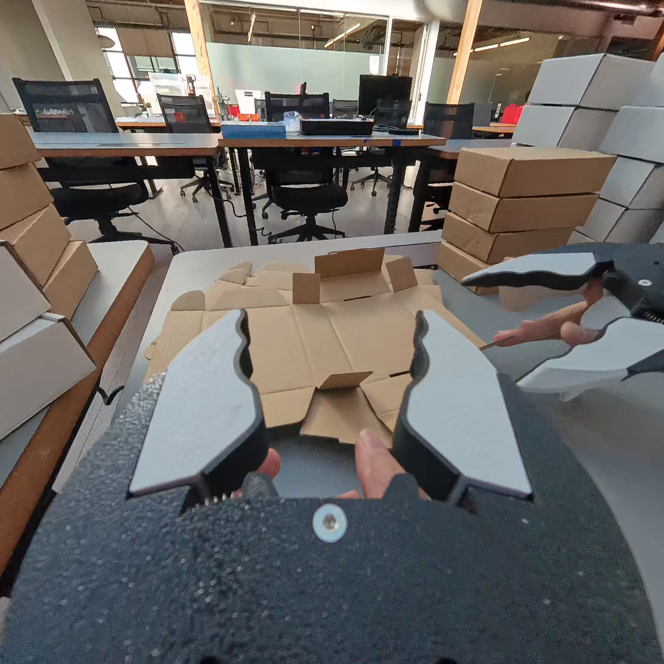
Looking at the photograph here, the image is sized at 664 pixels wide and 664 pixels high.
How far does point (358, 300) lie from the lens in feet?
1.264

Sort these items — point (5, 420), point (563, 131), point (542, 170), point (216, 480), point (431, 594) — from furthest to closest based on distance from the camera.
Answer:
point (563, 131) > point (542, 170) > point (5, 420) > point (216, 480) > point (431, 594)

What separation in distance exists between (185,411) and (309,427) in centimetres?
15.2

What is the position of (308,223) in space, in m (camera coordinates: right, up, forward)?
(-0.177, 0.815, 2.087)

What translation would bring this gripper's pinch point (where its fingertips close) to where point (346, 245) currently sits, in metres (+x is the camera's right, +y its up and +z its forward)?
(0.028, 0.162, 0.412)

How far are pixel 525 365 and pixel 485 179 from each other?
0.243 metres

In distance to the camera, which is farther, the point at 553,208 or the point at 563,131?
the point at 563,131

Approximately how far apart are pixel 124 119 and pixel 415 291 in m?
4.059

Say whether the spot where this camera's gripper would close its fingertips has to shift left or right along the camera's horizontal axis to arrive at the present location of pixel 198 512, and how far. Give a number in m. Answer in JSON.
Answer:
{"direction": "left", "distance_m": 0.024}

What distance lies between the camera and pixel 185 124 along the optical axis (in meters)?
2.961

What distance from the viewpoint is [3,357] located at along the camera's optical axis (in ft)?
0.603

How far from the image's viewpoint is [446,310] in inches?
14.18

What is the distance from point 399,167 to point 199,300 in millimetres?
1861

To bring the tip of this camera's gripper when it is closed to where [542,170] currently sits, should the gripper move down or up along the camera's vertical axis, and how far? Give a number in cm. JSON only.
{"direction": "up", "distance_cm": 18.3}

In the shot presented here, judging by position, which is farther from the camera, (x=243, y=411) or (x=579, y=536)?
(x=243, y=411)

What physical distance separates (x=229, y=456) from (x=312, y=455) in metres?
0.166

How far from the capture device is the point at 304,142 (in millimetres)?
1372

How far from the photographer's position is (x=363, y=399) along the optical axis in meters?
0.246

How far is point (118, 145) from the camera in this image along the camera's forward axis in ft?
4.267

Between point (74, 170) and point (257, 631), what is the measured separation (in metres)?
1.972

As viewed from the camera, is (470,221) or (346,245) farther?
(346,245)

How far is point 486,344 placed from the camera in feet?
1.005

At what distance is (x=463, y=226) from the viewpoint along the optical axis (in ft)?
1.368

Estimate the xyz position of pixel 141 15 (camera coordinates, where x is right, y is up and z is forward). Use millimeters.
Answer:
(-3385, 5612, 4944)

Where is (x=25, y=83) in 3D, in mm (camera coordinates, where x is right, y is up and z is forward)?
(-1788, 1451, 1626)

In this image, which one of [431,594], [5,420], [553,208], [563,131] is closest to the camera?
[431,594]

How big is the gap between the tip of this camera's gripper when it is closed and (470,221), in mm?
359
